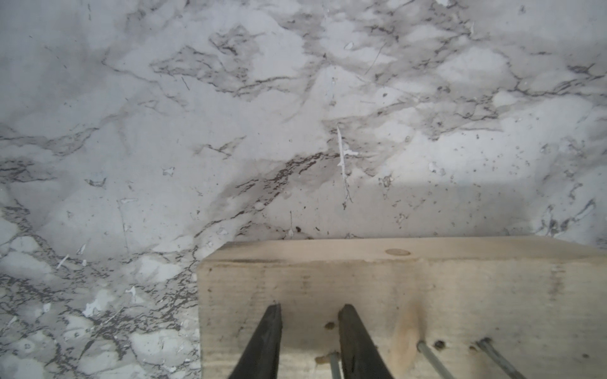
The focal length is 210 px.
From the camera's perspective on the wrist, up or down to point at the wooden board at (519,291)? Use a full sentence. From the wrist cam's viewpoint, getting the tool on the wooden board means going up.
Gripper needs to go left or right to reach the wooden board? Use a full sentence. The side of the gripper that the wooden board is on is the right.
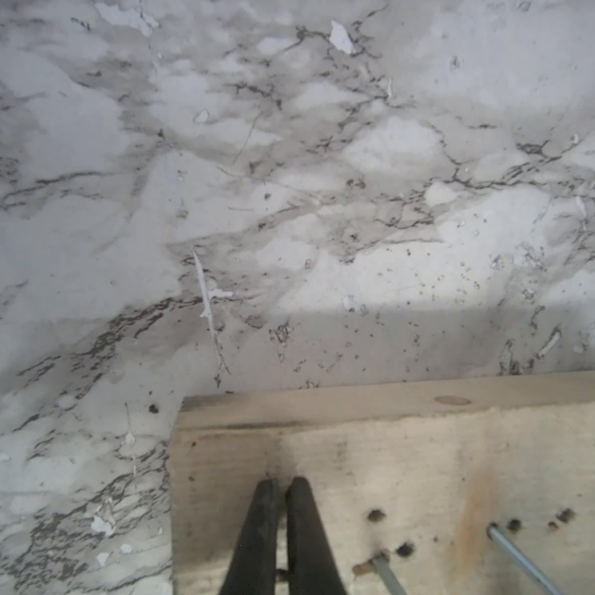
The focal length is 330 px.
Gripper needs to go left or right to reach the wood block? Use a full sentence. The side of the gripper that the wood block is on is the right.
